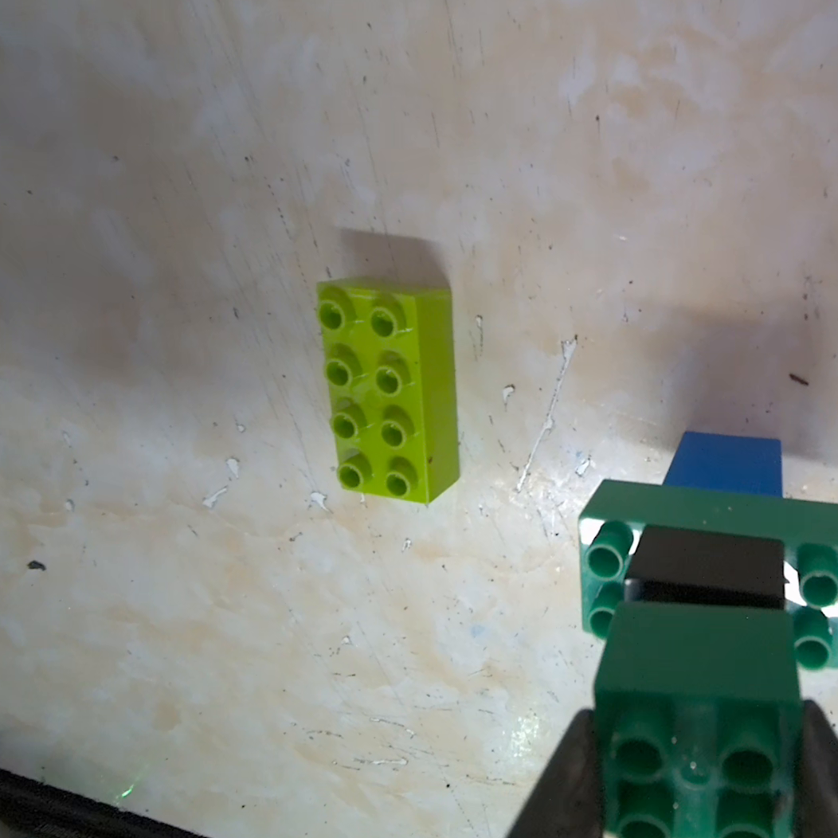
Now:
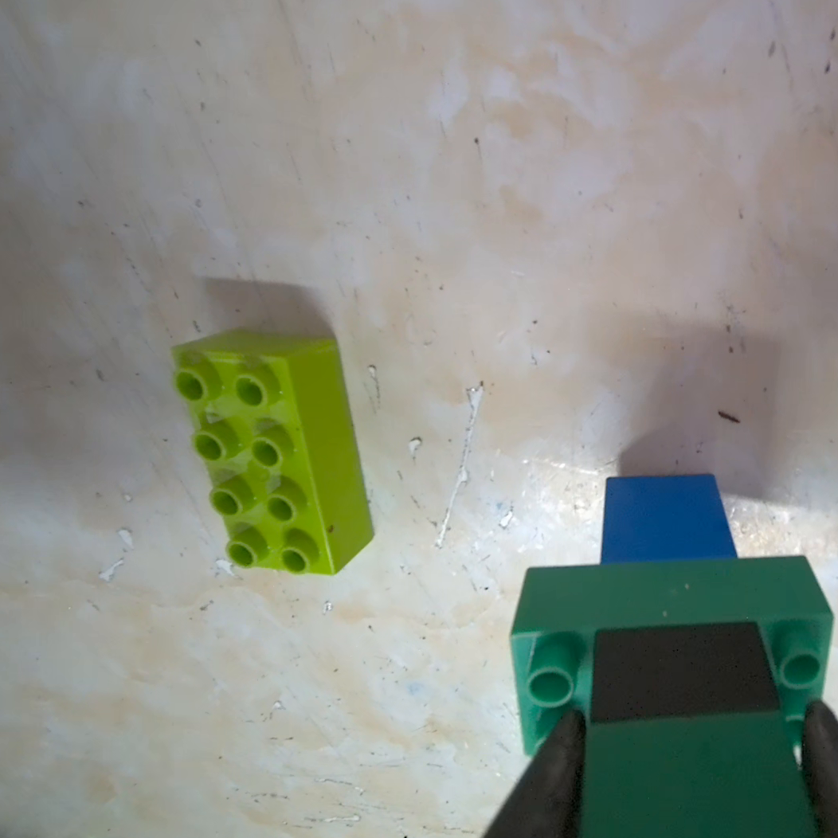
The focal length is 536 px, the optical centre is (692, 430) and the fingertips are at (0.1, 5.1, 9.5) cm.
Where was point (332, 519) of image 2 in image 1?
[432, 451]
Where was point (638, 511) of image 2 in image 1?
[704, 457]
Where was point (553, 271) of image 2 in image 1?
[652, 236]
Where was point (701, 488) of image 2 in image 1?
[765, 448]
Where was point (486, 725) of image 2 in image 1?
[539, 673]
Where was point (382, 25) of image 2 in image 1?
[528, 16]
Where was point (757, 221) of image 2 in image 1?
out of view
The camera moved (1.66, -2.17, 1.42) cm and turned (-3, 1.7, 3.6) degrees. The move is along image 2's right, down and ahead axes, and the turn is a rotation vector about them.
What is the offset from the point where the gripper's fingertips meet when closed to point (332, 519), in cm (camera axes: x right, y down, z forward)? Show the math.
In image 1: (432, 451)
Lens distortion: small
Corrected for the turn = (432, 451) rotated by (3, -1.7, -3.6) degrees = (413, 440)
Shift in x = 413 - 332 = 81 px
Pixels from centre = 413 - 692 = -279 px
Depth = (focal length * move right - pixels from centre * move ahead) / shift = (536 * 1.66 - (-279) * 1.42) / 81 = (889.76 - (-396.18)) / 81 = 1285.94 / 81 = 15.9 cm
Right of the camera = (x - centre x) * depth / focal length = (332 - 692) * 15.9 / 536 = -10.7 cm
Down from the camera = (y - centre y) * depth / focal length = (519 - 430) * 15.9 / 536 = 2.6 cm
Offset = (right, down, depth) - fingertips = (-10.7, 2.6, 15.9) - (0.1, 5.1, 9.5) = (-10.8, -2.5, 6.4) cm
Between the fingers? no
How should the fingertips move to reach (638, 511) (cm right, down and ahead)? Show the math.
In image 1: (704, 457)
Lens distortion: small
Corrected for the turn = (704, 457) rotated by (3, -1.7, -3.6) degrees = (689, 429)
Shift in y = 429 - 511 = -82 px
Pixels from centre = 429 - 430 = -1 px
Depth = (focal length * move down - pixels from centre * move ahead) / shift = (536 * (-2.17) - (-1) * 1.42) / (-82) = (-1163.12 - (-1.42)) / (-82) = -1161.7 / (-82) = 14.2 cm
Right of the camera = (x - centre x) * depth / focal length = (638 - 692) * 14.2 / 536 = -1.4 cm
Down from the camera = (y - centre y) * depth / focal length = (511 - 430) * 14.2 / 536 = 2.1 cm
Offset = (right, down, depth) - fingertips = (-1.4, 2.1, 14.2) - (0.1, 5.1, 9.5) = (-1.5, -3.0, 4.7) cm
Between the fingers? no
